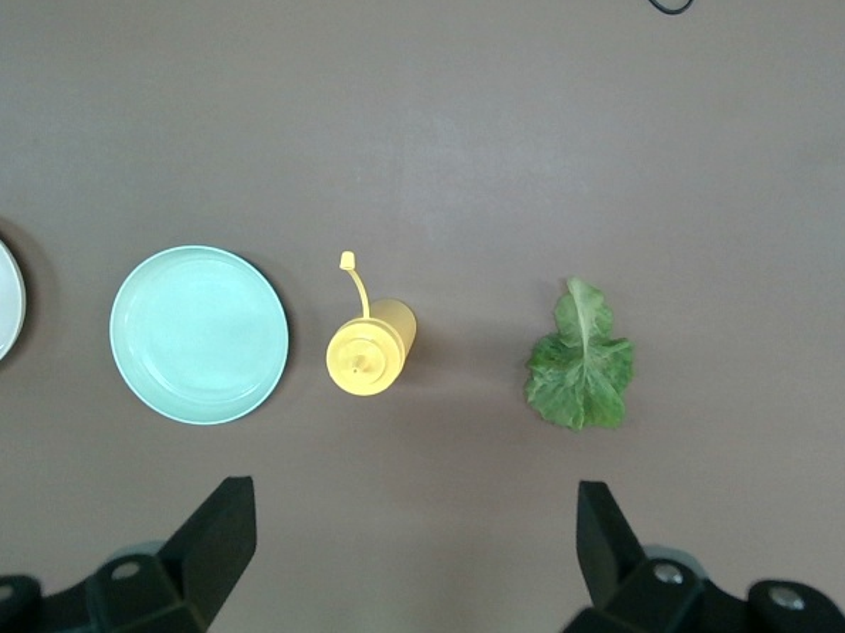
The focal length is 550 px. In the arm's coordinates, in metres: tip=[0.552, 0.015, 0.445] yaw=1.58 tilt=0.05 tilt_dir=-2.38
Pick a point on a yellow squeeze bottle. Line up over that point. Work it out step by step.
Yellow squeeze bottle: at (369, 355)
Going straight down, the gripper lands at: (459, 317)
Error right in the picture ≈ -0.069 m
Error up in the picture ≈ -0.009 m
Picture right, in the arm's axes = (cos(yaw), sin(yaw)) = (cos(1.58), sin(1.58)) = (-0.009, 1.000)
Picture up, in the arm's axes = (-sin(yaw), cos(yaw)) = (-1.000, -0.009)
Move = error right * picture right + error up * picture up = -0.069 * (-0.009, 1.000) + (-0.009) * (-1.000, -0.009) = (0.010, -0.069) m
Goal = tip + move = (0.552, 0.015) + (0.010, -0.069) = (0.562, -0.054) m
Distance to move = sqrt(0.010^2 + (-0.069)^2) = 0.070 m
Already lined up (within 0.02 m)? 0.070 >= 0.02, so no
